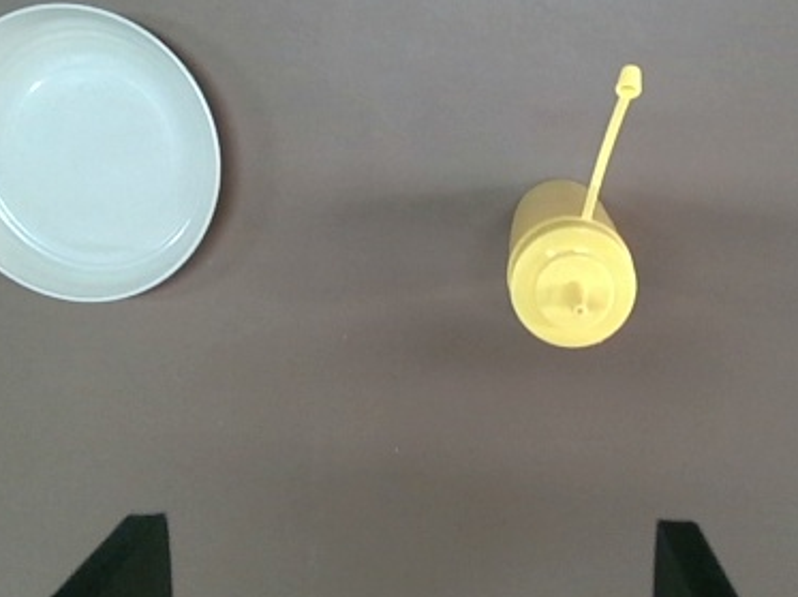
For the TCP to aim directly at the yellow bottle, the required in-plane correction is 6 cm right and 2 cm up.
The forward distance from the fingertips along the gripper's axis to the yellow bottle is 24 cm.
